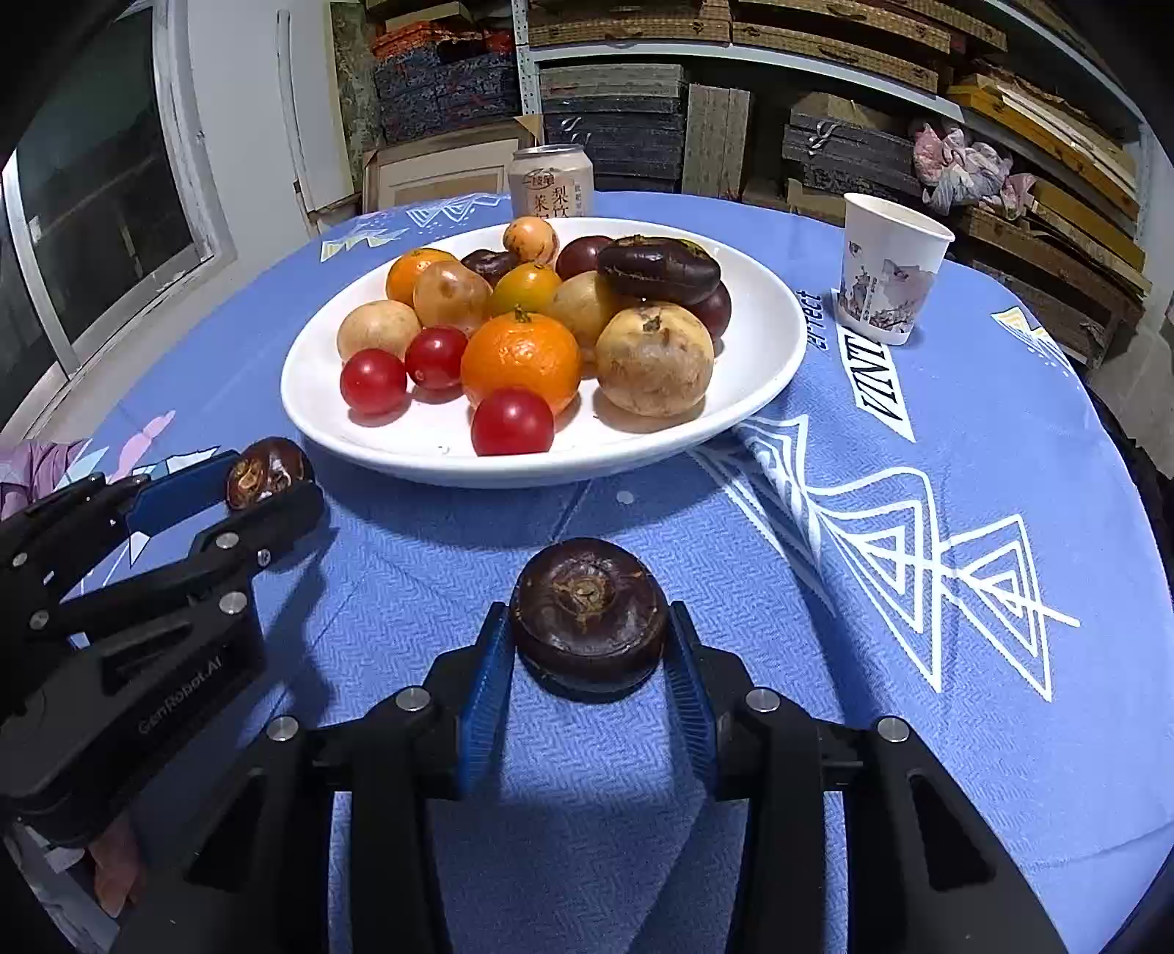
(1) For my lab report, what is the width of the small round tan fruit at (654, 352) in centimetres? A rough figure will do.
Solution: 4
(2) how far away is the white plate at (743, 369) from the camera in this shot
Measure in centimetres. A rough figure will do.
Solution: 18
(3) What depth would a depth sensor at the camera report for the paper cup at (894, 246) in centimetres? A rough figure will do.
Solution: 18
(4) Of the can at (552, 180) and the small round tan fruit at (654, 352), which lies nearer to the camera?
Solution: small round tan fruit
